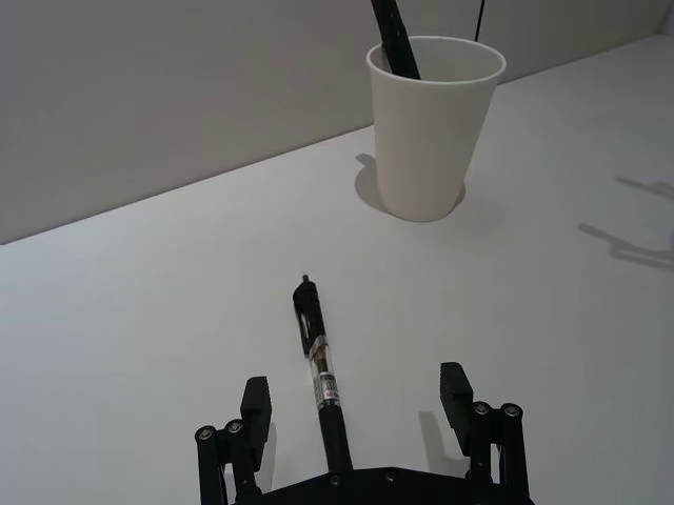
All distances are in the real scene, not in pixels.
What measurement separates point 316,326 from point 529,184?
23.4cm

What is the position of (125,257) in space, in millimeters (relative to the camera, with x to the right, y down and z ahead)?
(-144, 7, 280)

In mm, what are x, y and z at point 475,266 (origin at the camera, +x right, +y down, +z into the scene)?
(93, 14, 282)

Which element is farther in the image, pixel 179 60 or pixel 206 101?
pixel 206 101

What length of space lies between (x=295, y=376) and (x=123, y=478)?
0.09m

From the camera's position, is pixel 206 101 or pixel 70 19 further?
pixel 206 101

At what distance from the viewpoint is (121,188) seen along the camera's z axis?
331mm

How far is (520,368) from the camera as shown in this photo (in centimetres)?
23.2

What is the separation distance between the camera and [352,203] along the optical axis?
328mm

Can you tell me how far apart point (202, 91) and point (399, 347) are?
24.5 centimetres

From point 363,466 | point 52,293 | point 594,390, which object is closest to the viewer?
point 363,466

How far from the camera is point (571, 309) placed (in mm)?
262

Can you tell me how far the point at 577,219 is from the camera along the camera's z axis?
0.33 m

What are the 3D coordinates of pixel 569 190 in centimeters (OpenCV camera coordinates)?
(19.6, -4.7, 35.1)

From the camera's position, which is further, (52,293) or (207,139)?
(207,139)

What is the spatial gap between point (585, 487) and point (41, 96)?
384mm

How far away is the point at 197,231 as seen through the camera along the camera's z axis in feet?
0.98

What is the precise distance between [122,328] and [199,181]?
0.553ft

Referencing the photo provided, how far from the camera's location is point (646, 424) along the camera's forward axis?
0.21m

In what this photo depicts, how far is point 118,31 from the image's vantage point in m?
0.27

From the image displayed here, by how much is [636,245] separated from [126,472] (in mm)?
356

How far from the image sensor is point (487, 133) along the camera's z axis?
41.3 cm

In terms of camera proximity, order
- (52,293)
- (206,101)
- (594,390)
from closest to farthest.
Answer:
1. (594,390)
2. (52,293)
3. (206,101)
